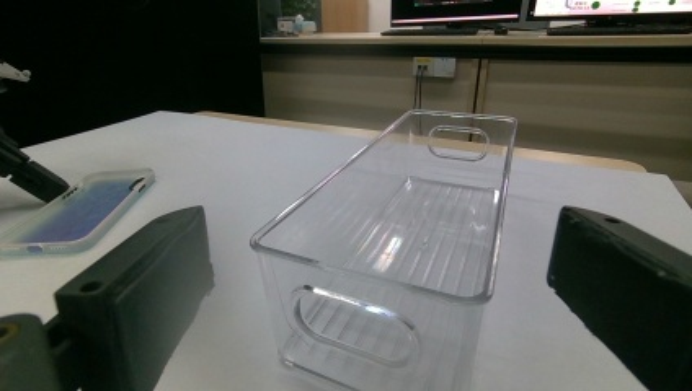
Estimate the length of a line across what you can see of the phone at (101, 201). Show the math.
Real span ≈ 15.2 cm
Edges: (24, 255), (148, 170)
Apparent span = √((148 - 24)² + (255 - 170)²) = 150 px
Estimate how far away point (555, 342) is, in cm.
19.0
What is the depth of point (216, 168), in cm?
42.6
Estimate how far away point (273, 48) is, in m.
1.59
